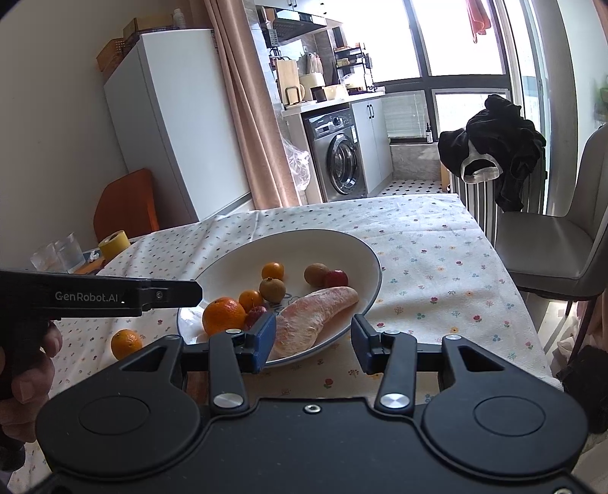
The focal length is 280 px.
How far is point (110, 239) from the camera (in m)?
0.577
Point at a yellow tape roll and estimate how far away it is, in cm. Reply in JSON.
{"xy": [117, 242], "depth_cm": 56.0}
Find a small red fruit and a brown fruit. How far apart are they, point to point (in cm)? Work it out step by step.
Small red fruit: at (334, 278), depth ~ 27.7 cm
Brown fruit: at (273, 288), depth ~ 29.0 cm
Offset in the image plane ~ 6.3 cm
Depth offset = 29.0 - 27.7 = 1.3 cm
Distance = sqrt(offset in the image plane**2 + depth offset**2) = sqrt(6.3**2 + 1.3**2) = 6.4 cm
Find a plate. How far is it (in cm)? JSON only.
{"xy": [235, 273], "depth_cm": 33.6}
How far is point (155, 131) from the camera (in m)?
0.945
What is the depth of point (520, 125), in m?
0.772
